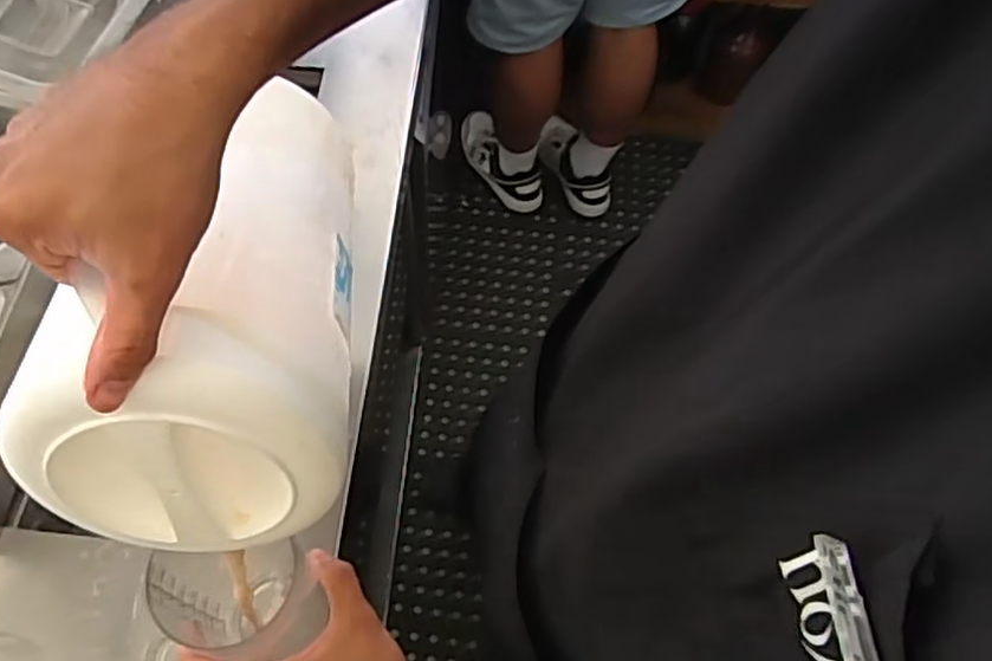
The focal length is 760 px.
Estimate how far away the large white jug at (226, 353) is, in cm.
43.1
